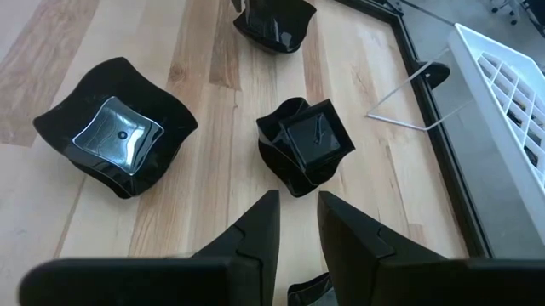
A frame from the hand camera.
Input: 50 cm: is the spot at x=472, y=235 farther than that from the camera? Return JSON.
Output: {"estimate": false}
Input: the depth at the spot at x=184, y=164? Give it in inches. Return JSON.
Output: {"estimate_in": 10.4}
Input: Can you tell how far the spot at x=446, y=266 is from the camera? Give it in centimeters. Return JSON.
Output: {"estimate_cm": 3.9}
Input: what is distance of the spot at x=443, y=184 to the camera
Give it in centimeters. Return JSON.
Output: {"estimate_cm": 41.0}
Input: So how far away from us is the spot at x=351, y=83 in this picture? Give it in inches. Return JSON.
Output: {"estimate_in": 17.0}
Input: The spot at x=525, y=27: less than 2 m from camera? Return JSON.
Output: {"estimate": false}
